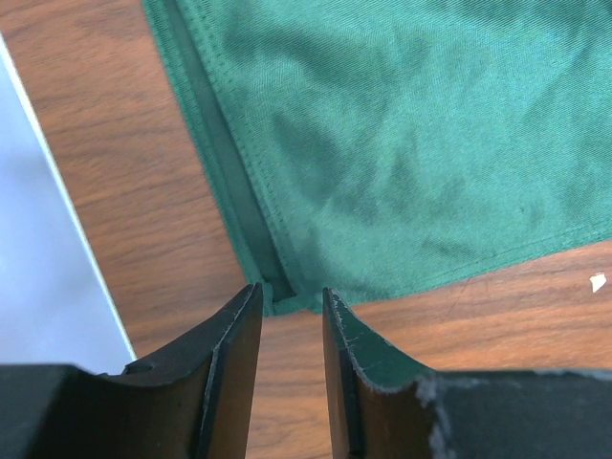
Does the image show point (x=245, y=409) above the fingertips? No
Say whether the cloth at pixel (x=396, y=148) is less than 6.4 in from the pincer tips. Yes
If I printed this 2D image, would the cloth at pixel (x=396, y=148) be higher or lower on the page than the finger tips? Higher
